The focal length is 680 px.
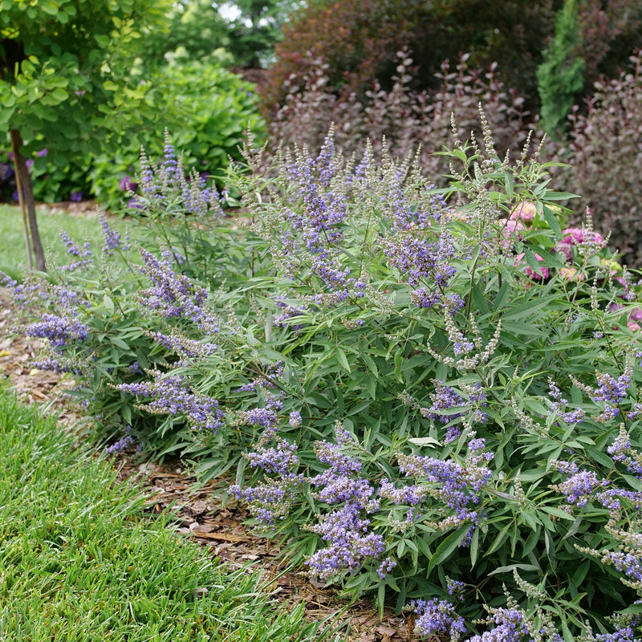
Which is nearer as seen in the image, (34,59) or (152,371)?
(152,371)

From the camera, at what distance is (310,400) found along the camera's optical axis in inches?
114

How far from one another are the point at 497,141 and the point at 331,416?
5.06 metres

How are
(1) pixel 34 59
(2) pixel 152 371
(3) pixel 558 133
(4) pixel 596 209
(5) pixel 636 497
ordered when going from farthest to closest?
(3) pixel 558 133, (4) pixel 596 209, (1) pixel 34 59, (2) pixel 152 371, (5) pixel 636 497

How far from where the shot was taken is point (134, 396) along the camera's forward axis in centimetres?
374

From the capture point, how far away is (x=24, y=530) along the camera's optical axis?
2850 millimetres

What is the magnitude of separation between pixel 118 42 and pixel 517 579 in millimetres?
4958

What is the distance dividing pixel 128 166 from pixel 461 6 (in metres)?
5.11

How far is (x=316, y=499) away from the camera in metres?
2.74

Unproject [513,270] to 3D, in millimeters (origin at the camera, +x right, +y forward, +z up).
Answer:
(785, 2762, 205)

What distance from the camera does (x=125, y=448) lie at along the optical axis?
3738 mm

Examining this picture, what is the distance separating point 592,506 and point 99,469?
2.37 metres

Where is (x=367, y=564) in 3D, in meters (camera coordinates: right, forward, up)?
(0.18, 2.56, -0.92)

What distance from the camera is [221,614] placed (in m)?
2.49

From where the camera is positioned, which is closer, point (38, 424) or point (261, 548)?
point (261, 548)

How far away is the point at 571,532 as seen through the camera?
7.15ft

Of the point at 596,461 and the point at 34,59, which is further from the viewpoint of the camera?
the point at 34,59

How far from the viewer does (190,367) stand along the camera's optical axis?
3.00 metres

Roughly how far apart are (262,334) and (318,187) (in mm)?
864

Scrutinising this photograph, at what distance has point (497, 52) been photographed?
874 centimetres

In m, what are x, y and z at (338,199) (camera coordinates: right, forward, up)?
(0.08, 2.96, 0.53)

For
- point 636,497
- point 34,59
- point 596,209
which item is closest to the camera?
point 636,497

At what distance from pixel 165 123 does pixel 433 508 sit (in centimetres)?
447
